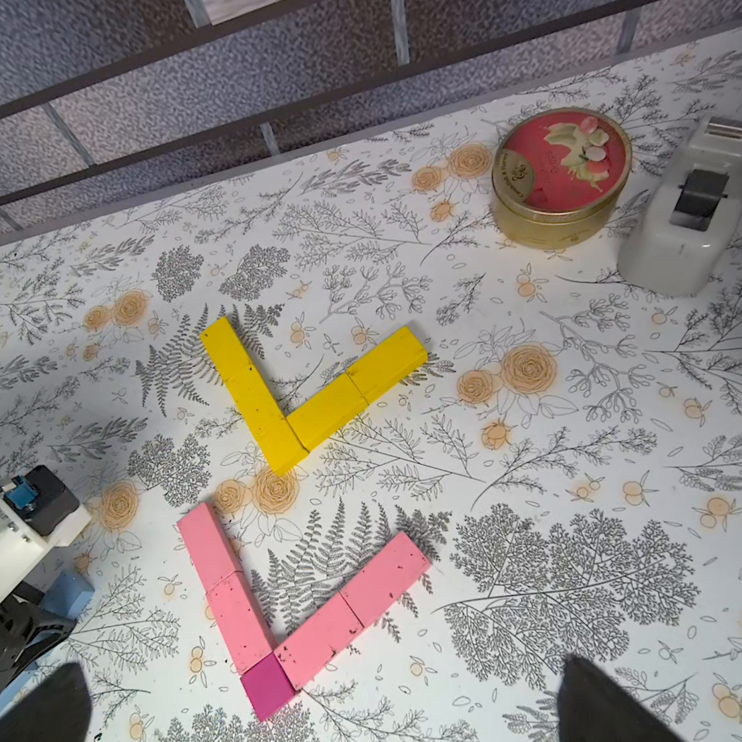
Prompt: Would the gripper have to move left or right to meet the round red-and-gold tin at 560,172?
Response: Right

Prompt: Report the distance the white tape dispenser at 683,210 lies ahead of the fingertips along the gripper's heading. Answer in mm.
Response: Around 297mm

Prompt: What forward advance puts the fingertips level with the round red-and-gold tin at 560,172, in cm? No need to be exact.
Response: Around 35cm

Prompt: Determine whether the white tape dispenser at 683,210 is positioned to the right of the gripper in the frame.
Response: Yes

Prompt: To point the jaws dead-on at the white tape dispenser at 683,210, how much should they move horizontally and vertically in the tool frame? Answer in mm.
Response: 251mm right, 60mm up

